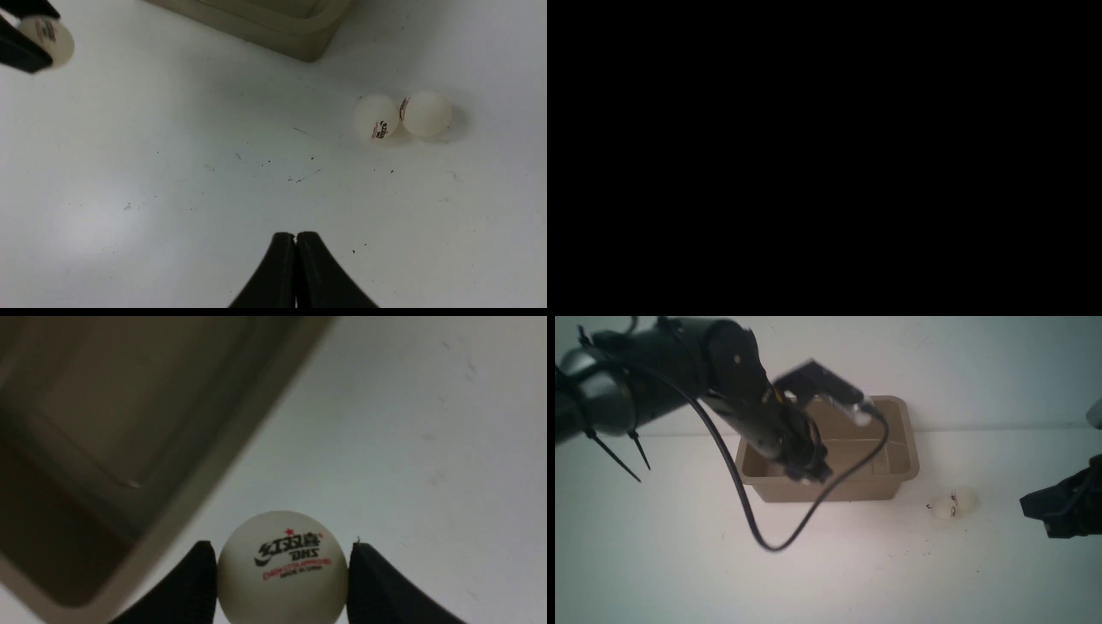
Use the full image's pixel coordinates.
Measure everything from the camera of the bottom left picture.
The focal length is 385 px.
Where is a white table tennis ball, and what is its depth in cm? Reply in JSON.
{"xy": [282, 580], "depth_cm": 9.4}
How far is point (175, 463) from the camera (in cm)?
28.5
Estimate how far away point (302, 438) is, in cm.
28.1
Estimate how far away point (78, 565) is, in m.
0.238
